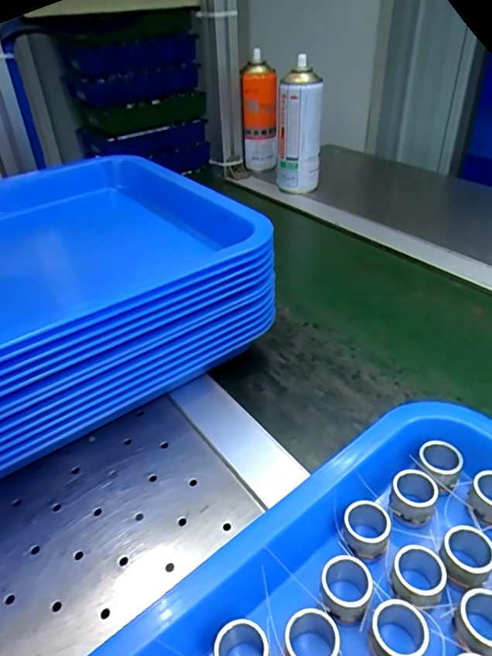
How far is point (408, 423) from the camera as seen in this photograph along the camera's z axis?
29.1cm

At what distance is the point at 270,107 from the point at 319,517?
68.8 centimetres

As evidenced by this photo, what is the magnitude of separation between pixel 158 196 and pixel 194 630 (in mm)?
445

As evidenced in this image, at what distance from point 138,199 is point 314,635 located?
0.457m

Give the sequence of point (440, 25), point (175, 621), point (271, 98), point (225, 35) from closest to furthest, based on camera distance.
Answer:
point (175, 621), point (225, 35), point (271, 98), point (440, 25)

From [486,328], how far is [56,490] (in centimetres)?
38.2

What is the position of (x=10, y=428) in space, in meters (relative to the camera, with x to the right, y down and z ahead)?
(-0.141, 0.060, 0.278)

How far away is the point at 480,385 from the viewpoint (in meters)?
0.371

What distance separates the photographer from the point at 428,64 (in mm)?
1722

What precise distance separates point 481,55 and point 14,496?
1.874m

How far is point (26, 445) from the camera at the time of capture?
29.1cm

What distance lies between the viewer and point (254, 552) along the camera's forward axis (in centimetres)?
23.6

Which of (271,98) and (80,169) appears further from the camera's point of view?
(271,98)

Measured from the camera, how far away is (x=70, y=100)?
4.223 feet

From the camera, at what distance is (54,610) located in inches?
9.90

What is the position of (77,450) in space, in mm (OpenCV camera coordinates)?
(-122, 89, 336)

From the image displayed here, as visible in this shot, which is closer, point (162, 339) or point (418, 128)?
point (162, 339)

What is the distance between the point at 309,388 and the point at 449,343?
13.8cm

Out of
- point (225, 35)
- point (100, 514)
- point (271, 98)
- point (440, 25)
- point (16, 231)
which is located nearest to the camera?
point (100, 514)

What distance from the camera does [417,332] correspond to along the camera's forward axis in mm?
428

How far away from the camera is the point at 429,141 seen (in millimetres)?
1729

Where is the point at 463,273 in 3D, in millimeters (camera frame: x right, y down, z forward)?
(240, -60, 512)
